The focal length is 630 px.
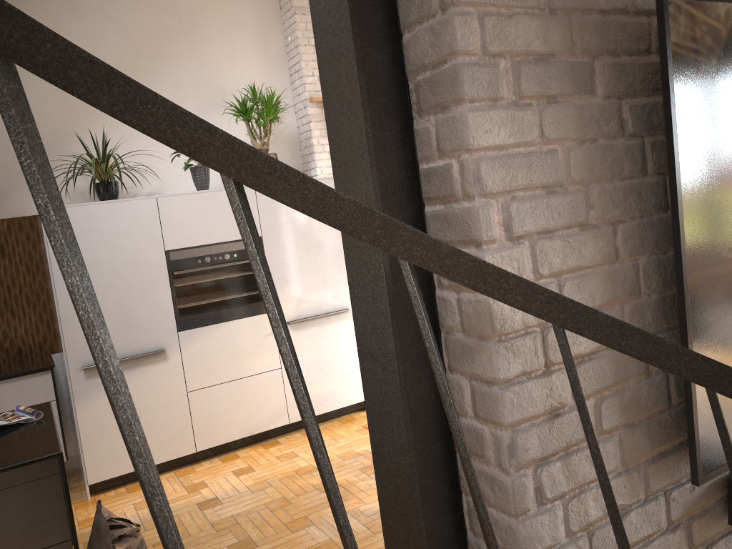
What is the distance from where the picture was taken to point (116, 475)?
4388 millimetres

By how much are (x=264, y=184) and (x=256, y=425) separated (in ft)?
14.6

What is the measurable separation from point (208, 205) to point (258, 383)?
1416mm

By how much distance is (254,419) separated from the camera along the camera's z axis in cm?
487

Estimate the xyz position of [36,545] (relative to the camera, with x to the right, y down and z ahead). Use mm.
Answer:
(-1439, 1303, 2768)

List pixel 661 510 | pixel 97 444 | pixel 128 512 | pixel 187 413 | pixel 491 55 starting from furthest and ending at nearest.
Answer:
pixel 187 413, pixel 97 444, pixel 128 512, pixel 661 510, pixel 491 55

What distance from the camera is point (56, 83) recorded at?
597mm

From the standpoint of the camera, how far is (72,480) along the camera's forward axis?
471 centimetres

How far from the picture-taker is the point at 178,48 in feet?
17.7

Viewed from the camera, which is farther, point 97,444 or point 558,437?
point 97,444

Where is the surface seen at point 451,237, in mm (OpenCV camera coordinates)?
(137, -16, 1015)

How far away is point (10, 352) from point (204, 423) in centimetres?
157

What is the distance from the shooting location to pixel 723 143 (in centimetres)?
111

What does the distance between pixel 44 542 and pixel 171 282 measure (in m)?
2.08

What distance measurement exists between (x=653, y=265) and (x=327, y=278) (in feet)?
13.5

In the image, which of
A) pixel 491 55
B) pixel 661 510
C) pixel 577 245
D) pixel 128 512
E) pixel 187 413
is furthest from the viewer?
pixel 187 413

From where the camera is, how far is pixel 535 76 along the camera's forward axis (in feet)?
3.32

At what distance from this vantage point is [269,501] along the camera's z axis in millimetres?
3906

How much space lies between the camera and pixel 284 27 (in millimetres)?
5835

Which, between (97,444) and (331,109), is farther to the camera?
(97,444)

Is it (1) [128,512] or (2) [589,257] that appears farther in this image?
(1) [128,512]

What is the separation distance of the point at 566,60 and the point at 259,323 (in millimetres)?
4120

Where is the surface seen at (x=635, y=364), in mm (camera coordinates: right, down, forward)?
(475, 207, 1118)
